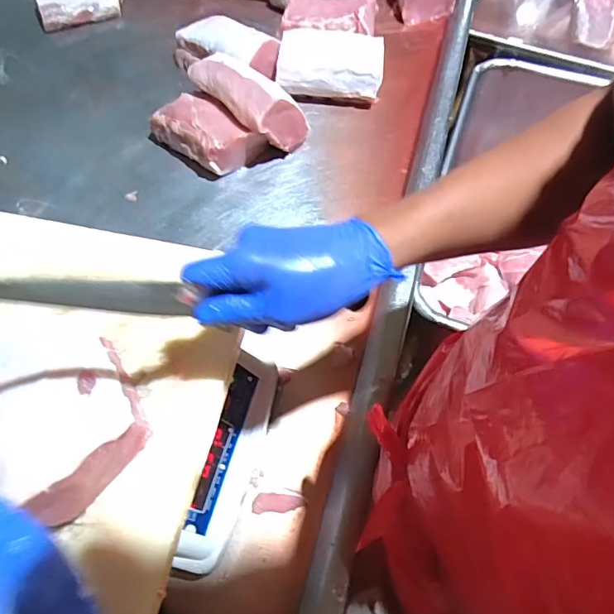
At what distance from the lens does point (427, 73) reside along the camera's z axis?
0.883 metres

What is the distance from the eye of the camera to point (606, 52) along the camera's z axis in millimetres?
1145

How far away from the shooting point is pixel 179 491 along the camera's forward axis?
394 mm

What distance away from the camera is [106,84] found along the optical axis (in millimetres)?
879

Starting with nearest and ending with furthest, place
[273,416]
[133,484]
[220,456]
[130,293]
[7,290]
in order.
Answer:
[7,290], [130,293], [133,484], [220,456], [273,416]

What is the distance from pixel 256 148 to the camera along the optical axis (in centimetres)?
77.4

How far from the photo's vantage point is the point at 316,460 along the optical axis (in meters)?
0.568

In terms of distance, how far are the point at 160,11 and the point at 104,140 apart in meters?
0.453

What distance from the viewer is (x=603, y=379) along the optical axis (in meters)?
0.169

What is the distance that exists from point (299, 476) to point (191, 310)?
0.304 m

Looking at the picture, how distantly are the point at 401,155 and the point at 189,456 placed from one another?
22.89 inches

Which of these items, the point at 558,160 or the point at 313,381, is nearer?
the point at 558,160

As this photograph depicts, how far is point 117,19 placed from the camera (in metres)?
1.019

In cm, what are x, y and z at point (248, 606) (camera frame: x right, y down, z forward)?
(-5.9, 30.3, 49.8)

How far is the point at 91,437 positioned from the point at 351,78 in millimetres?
690

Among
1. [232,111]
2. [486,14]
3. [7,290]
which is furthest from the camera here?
[486,14]

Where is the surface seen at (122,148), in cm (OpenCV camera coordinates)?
(-30.9, -26.5, 80.4)

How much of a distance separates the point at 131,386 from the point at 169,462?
0.070 meters

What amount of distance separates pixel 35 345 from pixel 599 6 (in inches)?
56.36

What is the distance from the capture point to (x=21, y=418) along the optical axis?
1.140 ft

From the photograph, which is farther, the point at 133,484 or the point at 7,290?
the point at 133,484

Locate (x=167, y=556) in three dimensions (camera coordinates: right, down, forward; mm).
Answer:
(-106, 189, 370)

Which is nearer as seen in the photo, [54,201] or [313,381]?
[313,381]
